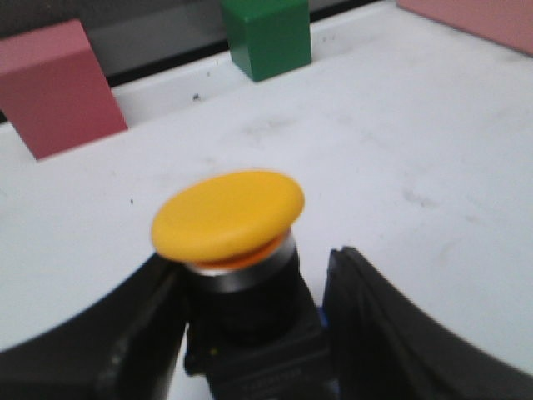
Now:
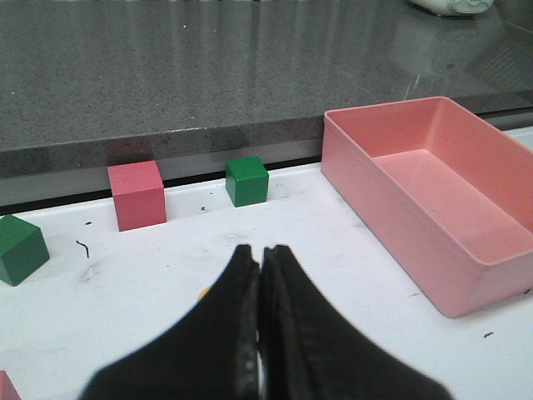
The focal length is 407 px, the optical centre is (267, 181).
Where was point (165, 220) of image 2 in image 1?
[124, 125]
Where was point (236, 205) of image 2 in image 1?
[256, 80]
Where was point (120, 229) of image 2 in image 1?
[36, 156]
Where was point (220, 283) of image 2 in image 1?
on the gripper
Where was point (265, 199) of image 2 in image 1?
[309, 61]
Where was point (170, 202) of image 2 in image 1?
[134, 100]
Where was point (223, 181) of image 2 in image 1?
[227, 54]
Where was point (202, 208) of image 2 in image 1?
[195, 97]
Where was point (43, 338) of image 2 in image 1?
out of view
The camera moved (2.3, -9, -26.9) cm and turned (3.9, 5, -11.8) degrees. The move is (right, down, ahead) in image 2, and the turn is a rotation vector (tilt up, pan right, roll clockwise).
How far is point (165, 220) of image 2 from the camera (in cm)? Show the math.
Match in image 1: (124, 125)
Lens distortion: small
With the camera's turn undone = (124, 125) rotated by (-3.9, -5, 11.8) degrees = (97, 119)
Parallax in y = 119 - 220 = -101 px
Pixels from centre = 119 - 181 = -62 px
Depth = (focal length * move down - pixels from centre * move ahead) / parallax = (407 * (-9) - (-62) * (-26.9)) / (-101) = (-3663 - 1667.8) / (-101) = -5330.8 / (-101) = 52.8 cm
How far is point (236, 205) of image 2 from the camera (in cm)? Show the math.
Match in image 1: (256, 80)
Lens distortion: small
With the camera's turn undone = (256, 80) rotated by (-3.9, -5, 11.8) degrees = (239, 105)
Parallax in y = 105 - 205 = -100 px
Pixels from centre = 105 - 181 = -76 px
Depth = (focal length * move down - pixels from centre * move ahead) / parallax = (407 * (-9) - (-76) * (-26.9)) / (-100) = (-3663 - 2044.4) / (-100) = -5707.4 / (-100) = 57.1 cm
